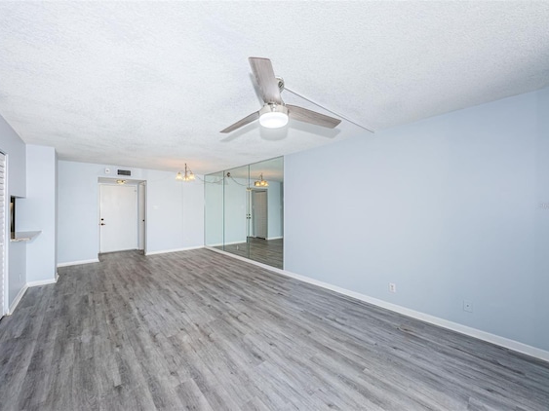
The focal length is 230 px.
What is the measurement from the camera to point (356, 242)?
3.75m

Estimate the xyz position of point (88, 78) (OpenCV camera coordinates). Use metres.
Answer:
(-1.60, -1.09, 1.89)

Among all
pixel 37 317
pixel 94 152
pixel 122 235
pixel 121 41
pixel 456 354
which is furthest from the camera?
pixel 122 235

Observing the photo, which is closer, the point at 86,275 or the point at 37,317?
the point at 37,317

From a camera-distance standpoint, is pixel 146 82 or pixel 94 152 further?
pixel 94 152

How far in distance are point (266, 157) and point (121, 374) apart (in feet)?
14.0

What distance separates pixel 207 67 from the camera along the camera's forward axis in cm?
180

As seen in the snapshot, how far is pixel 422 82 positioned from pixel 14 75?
3.52m

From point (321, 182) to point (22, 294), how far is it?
5.35 m

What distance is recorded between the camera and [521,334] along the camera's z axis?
8.08 ft

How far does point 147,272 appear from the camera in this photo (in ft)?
16.2

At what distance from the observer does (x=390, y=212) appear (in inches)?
134

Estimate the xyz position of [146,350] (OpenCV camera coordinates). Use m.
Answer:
(-1.32, 1.49, 2.29)

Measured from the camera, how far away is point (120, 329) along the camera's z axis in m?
2.64

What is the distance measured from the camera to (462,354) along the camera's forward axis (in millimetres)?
2395

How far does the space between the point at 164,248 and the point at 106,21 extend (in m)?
6.48

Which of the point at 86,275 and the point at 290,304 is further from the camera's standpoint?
the point at 86,275

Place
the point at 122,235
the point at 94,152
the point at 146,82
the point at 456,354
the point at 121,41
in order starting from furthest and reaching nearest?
the point at 122,235, the point at 94,152, the point at 456,354, the point at 146,82, the point at 121,41

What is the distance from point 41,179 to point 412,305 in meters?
6.38

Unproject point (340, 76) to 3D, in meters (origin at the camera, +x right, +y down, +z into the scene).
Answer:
(0.55, -1.09, 1.99)

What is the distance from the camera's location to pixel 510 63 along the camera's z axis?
6.29ft

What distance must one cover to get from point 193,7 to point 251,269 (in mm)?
4830

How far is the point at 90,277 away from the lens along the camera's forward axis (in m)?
4.50
